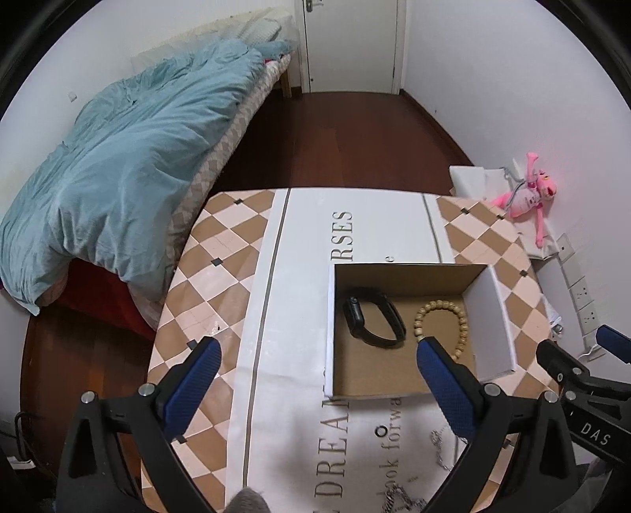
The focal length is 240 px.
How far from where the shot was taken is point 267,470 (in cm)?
18.1

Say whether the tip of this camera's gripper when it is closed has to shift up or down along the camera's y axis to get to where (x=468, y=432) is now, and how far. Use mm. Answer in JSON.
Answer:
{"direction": "down", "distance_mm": 20}

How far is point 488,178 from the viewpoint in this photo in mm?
750

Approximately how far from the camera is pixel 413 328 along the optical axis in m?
0.256

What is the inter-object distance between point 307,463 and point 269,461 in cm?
4.0

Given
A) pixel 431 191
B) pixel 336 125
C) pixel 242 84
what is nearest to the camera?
pixel 242 84

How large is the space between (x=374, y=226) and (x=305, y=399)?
0.808 feet

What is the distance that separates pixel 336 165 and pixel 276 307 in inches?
41.40

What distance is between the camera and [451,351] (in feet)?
0.776

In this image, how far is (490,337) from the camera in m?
0.206

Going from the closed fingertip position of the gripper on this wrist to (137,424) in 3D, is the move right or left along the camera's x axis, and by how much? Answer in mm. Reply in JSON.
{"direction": "left", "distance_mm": 53}

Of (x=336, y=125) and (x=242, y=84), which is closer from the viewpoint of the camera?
(x=242, y=84)

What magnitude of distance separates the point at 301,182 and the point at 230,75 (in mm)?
606

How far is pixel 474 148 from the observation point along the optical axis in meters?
0.991

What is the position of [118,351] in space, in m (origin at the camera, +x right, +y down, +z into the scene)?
(-0.782, 0.328, 0.669)

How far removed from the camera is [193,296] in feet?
0.960

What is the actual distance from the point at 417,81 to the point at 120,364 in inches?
102.35

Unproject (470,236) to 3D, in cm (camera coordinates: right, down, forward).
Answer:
(24.1, -4.9, 32.4)

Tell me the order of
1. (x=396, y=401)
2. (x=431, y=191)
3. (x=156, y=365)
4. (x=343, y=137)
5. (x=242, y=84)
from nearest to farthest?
(x=396, y=401), (x=156, y=365), (x=242, y=84), (x=431, y=191), (x=343, y=137)

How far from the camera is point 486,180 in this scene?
2.460ft

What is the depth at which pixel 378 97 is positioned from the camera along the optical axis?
1765 mm

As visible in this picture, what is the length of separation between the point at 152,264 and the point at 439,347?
361 mm

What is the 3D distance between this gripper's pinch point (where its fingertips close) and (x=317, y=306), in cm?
15.0

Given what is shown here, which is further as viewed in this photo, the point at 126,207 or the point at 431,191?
the point at 431,191

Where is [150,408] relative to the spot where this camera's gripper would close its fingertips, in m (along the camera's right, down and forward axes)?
(-0.053, 0.010, -0.077)

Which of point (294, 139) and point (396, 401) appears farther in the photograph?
point (294, 139)

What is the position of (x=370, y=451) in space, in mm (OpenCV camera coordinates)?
(54, 186, 189)
